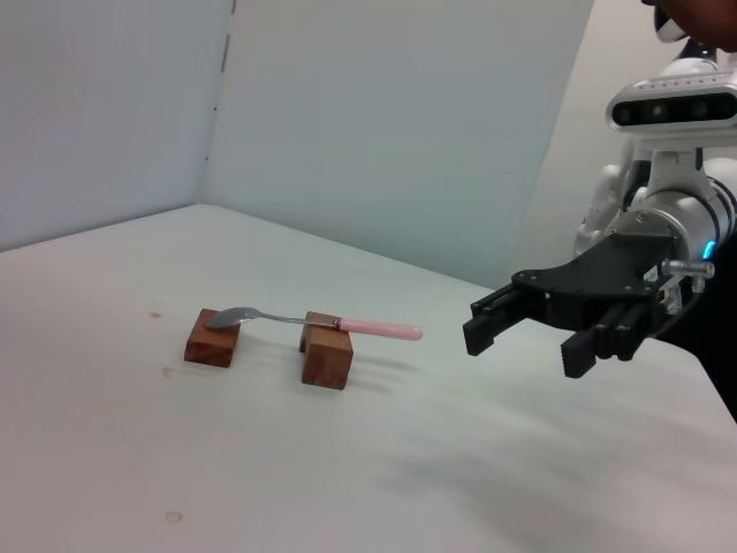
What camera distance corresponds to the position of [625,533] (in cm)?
38.0

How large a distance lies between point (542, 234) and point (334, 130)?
52.5 cm

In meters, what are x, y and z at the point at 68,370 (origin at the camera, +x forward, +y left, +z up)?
(0.404, 0.167, -0.052)

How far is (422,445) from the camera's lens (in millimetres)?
419

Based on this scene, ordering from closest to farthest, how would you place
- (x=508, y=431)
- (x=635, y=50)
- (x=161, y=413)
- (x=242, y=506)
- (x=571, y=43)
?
1. (x=242, y=506)
2. (x=161, y=413)
3. (x=508, y=431)
4. (x=571, y=43)
5. (x=635, y=50)

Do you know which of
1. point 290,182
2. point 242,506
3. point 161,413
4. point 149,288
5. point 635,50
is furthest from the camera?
point 635,50

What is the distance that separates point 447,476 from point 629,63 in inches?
36.70

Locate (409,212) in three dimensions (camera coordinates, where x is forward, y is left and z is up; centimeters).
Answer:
(82.0, -5.7, 7.9)

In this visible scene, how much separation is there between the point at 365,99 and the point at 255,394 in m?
0.47

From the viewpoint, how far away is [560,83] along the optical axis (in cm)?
75.8

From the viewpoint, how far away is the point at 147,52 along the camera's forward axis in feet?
2.17

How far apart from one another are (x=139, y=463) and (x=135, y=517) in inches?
1.58

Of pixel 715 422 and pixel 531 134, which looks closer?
pixel 715 422

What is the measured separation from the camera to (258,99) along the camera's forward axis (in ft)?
2.69

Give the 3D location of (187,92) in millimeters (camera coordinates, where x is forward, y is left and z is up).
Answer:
(755, 186, 200)

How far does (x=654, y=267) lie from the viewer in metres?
0.34

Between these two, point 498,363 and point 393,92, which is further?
point 393,92

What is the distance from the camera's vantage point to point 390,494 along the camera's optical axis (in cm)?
36.2

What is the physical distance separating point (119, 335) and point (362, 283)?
290 millimetres

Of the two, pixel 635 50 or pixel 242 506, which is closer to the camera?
pixel 242 506

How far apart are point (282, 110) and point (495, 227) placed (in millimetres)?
282

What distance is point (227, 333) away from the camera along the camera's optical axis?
0.46 meters

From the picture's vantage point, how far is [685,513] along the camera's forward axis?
419 mm
